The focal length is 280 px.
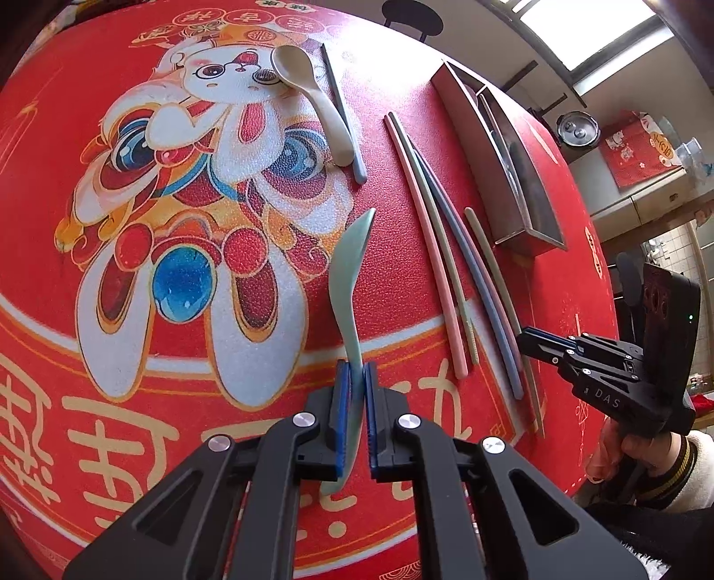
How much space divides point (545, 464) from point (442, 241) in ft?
0.834

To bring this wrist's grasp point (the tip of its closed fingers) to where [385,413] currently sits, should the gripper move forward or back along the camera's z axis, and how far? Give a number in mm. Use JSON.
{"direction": "back", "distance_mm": 44}

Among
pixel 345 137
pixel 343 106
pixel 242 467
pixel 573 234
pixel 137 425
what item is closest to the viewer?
pixel 242 467

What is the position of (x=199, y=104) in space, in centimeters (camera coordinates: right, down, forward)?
(-11.5, -14.3, 14.2)

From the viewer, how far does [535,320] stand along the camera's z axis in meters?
0.227

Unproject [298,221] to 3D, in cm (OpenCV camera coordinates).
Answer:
(-3.2, -4.4, 15.2)

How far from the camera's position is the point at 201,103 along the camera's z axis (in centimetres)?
14.3

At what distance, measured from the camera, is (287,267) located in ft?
0.468

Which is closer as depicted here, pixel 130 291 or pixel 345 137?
pixel 130 291

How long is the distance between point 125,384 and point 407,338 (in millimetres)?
159

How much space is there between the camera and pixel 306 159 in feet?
0.544

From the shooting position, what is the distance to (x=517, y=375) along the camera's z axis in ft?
0.614

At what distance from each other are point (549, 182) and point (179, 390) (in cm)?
55.7

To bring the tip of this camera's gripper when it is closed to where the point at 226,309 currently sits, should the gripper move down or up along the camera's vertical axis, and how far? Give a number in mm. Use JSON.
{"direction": "up", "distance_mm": 29}

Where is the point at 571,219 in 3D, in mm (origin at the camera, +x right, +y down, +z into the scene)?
(397, -142, 371)

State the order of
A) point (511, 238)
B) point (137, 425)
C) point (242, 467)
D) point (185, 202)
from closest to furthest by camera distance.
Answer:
point (242, 467) → point (137, 425) → point (185, 202) → point (511, 238)

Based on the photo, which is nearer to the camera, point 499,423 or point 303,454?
point 303,454

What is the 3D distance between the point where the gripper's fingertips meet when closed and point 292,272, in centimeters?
5.9

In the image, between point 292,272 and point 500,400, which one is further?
point 500,400

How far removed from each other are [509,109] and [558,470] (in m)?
0.636

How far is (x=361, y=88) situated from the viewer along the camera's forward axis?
215mm

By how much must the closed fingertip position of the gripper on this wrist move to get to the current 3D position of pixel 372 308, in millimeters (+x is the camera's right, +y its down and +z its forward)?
(11, -28, 27)

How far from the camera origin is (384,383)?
14.9 cm

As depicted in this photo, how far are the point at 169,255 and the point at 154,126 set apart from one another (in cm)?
10.7

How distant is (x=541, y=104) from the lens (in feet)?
3.359

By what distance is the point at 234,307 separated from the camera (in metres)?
0.126

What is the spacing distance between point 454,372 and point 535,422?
128mm
